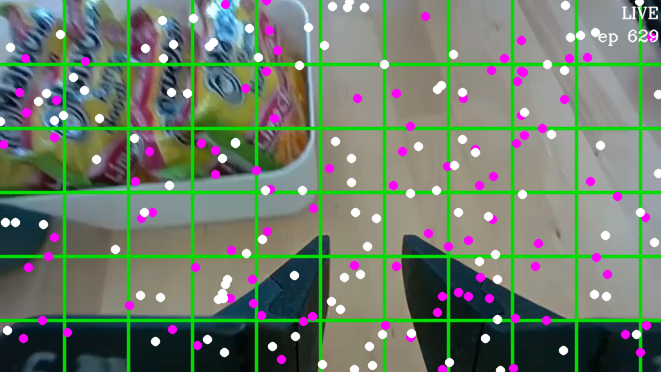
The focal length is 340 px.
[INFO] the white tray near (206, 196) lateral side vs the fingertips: left
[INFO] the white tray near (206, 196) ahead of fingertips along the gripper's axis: 9.2 centimeters
